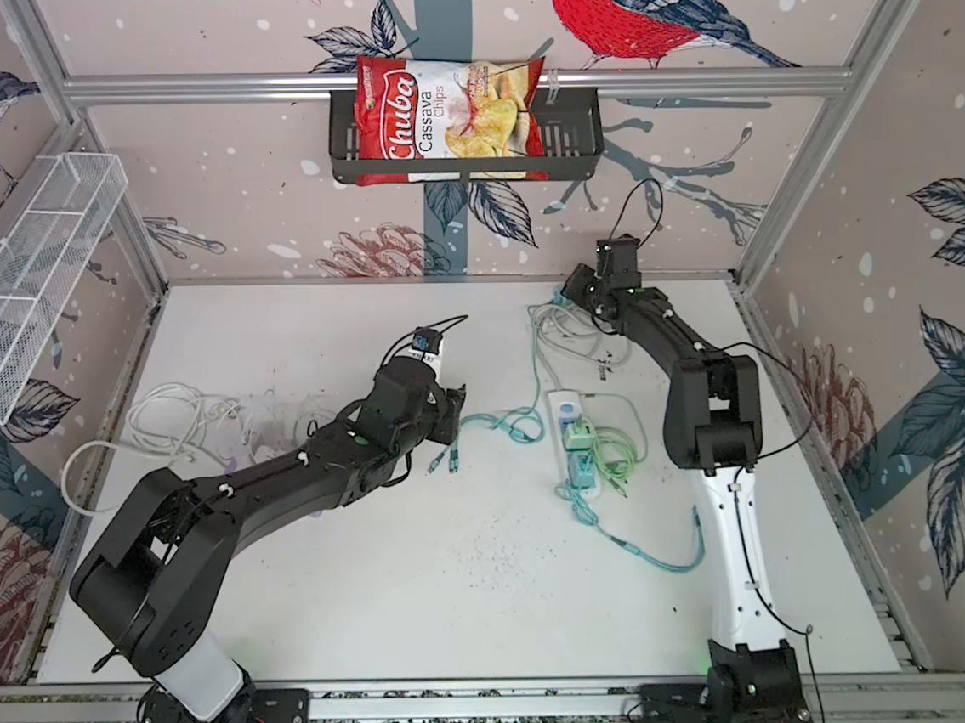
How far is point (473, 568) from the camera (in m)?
0.870
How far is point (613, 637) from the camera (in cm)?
81.7
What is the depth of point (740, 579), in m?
0.678
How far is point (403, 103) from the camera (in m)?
0.900
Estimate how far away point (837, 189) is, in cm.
101.6
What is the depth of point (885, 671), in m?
0.805
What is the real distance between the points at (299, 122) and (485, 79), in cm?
33.4
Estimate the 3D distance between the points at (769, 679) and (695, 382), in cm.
31.9
